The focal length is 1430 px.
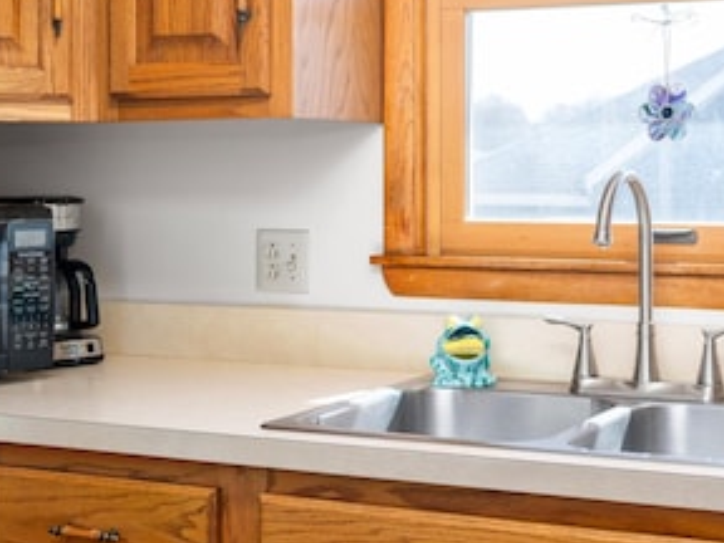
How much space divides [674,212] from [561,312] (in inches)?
10.0

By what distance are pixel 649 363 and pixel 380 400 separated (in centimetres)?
43

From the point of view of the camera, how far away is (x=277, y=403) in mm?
2222

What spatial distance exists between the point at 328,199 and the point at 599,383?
2.08 feet

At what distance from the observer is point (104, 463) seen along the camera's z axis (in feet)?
6.92

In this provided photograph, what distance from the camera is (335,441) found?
76.0 inches

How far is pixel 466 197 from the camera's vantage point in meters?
2.55

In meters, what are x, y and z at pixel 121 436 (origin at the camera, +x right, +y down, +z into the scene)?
(-0.33, 0.23, 2.06)

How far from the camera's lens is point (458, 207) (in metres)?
2.54

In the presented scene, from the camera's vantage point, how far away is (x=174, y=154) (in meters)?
2.78

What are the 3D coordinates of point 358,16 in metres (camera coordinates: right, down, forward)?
(-0.01, -0.45, 2.49)

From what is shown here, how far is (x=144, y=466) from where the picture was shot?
6.80 feet

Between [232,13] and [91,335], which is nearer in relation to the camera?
[232,13]

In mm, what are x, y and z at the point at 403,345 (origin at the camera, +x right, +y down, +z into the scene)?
(74, 130, 2541)

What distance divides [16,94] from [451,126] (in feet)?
2.44

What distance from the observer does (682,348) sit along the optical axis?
7.49ft

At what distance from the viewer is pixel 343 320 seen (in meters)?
2.59

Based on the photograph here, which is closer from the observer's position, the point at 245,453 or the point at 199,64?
the point at 245,453

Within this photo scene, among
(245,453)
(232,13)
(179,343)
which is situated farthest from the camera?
(179,343)

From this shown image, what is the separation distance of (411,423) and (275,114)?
549 millimetres

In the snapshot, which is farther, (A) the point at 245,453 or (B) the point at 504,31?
(B) the point at 504,31

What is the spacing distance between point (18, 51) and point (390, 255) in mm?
721

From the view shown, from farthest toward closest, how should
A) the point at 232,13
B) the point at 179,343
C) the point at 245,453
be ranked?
1. the point at 179,343
2. the point at 232,13
3. the point at 245,453
